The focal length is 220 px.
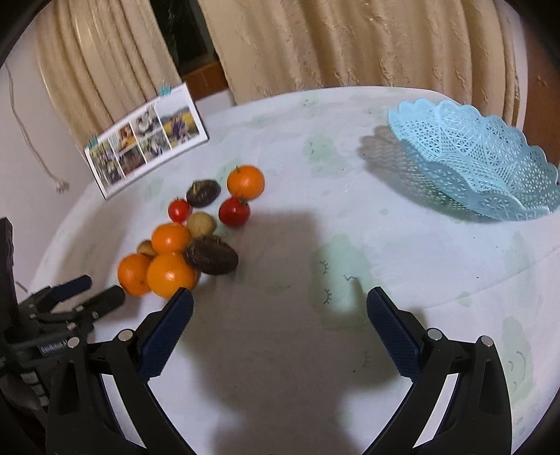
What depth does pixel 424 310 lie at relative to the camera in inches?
4.15

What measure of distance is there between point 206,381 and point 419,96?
1.955 feet

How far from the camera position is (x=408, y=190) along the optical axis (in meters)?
0.175

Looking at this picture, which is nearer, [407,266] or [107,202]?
[407,266]

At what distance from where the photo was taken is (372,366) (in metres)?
0.095

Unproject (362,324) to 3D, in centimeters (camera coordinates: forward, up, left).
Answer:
(11.5, -5.7, -5.1)

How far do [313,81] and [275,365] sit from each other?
785 millimetres

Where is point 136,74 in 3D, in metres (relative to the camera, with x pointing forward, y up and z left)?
(0.452, 0.515, 0.469)

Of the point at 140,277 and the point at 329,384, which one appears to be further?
the point at 140,277

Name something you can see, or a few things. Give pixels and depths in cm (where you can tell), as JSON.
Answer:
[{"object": "photo collage card", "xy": [147, 140], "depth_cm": 36.9}, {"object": "light blue lattice basket", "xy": [473, 158]}]

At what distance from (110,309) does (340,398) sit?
176 mm

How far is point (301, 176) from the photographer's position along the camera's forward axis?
229 millimetres

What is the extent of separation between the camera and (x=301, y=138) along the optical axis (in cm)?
29.5

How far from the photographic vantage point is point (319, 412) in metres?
0.085

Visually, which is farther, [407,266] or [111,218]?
[111,218]

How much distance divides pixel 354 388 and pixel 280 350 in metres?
0.051

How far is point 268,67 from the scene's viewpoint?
54.3 cm
